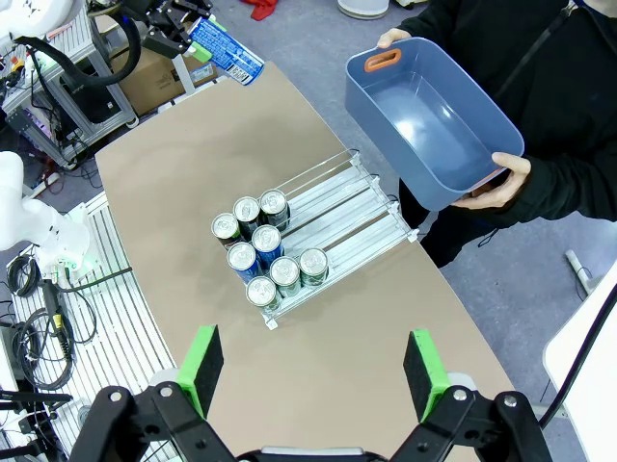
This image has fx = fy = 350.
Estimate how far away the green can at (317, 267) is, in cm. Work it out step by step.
Real size ≈ 4.8 cm
Opposite edges: (300, 267), (328, 267)
Size in the image = 328 - 300 = 28 px
Distance = focal length · real size / size in the image = 350 · 4.8 / 28 = 60.0 cm
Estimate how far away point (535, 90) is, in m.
0.470
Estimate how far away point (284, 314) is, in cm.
70.8
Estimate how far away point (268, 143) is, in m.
0.842
